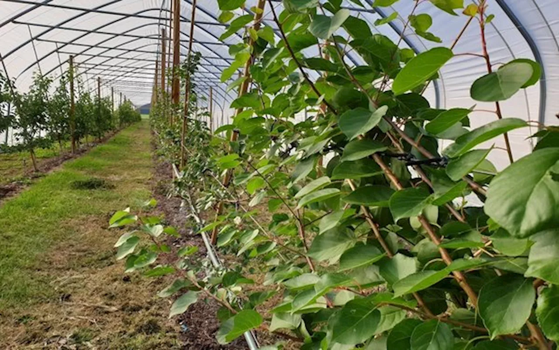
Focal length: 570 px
From the viewpoint of this photo, the spot at pixel (558, 22) is 5.83 m away.
In this image, the depth of the irrigation pipe at pixel (212, 252) is roughly 4.23 m.
Looking through the camera, the spot at pixel (415, 103) is about 1.94 m away.
